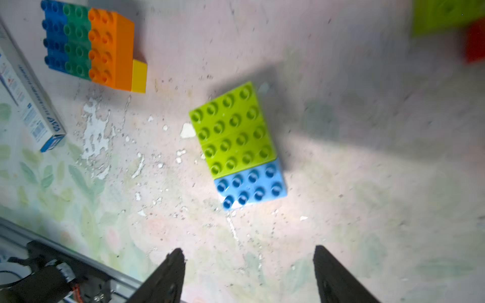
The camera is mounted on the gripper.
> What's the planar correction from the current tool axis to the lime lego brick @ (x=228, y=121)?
16 mm to the left / 47 mm up
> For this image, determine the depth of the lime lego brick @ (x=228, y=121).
148 mm
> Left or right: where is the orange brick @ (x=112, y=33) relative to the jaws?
left
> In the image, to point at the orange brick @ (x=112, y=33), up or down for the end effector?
up
